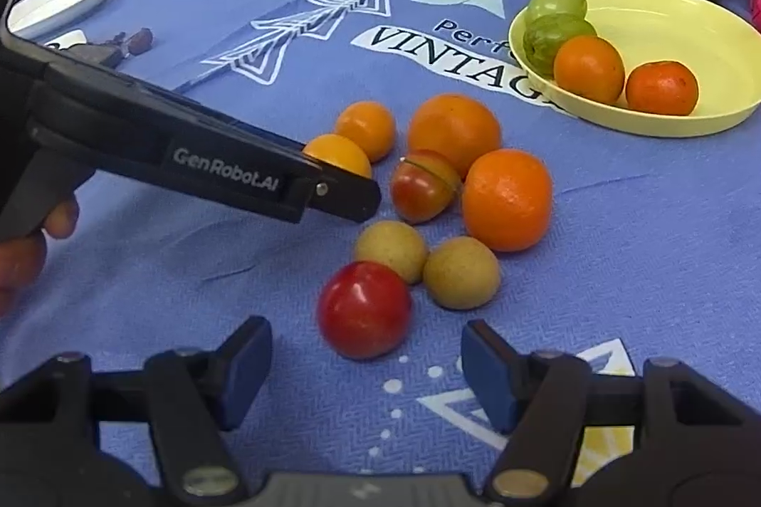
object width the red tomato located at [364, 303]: 30 mm
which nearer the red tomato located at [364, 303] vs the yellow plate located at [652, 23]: the red tomato
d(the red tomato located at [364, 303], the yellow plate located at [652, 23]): 332 mm
